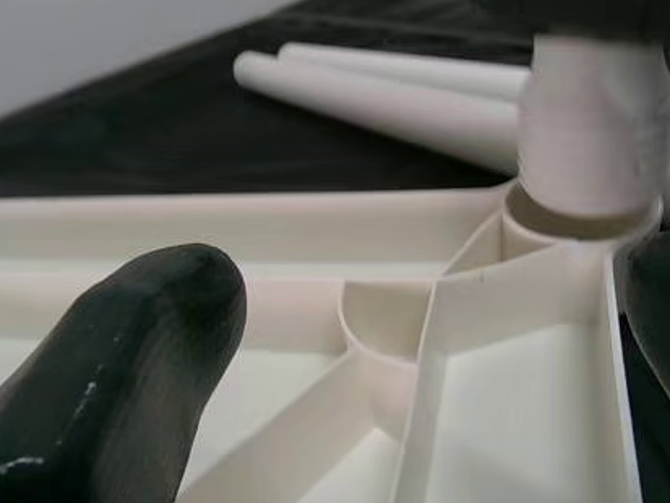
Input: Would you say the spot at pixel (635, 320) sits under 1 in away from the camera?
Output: no
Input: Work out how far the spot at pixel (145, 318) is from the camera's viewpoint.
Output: roughly 2.9 in
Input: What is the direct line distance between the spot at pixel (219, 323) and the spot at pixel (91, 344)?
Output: roughly 1.0 in
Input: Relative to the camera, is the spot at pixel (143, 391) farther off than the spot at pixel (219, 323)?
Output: no
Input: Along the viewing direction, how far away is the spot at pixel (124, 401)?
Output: roughly 2.5 in
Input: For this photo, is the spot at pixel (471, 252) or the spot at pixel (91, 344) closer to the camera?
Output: the spot at pixel (91, 344)
